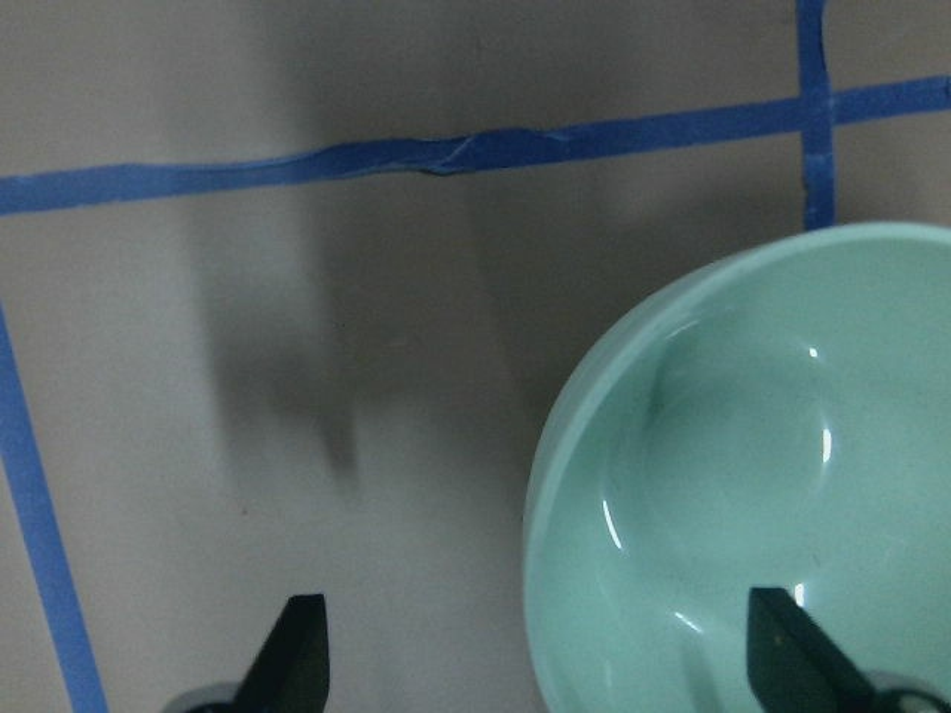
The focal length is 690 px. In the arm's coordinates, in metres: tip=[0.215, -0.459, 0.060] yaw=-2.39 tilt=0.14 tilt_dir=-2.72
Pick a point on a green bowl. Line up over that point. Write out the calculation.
Green bowl: at (748, 437)
Spot straight below the gripper: (532, 606)
Offset right in the picture ≈ 0.076 m
Offset up in the picture ≈ 0.023 m
Picture right, in the arm's axes = (cos(yaw), sin(yaw)) = (cos(-2.39), sin(-2.39)) = (-0.731, -0.683)
Picture up, in the arm's axes = (-sin(yaw), cos(yaw)) = (0.683, -0.731)
Move = offset right × picture right + offset up × picture up = 0.076 × (-0.731, -0.683) + 0.023 × (0.683, -0.731) = (-0.040, -0.069) m
New position = tip + move = (0.215, -0.459) + (-0.040, -0.069) = (0.175, -0.528) m
Distance to move = √((-0.040)² + (-0.069)²) = 0.080 m
Lined up before the move (within 0.02 m)? 0.080 ≥ 0.02, so no
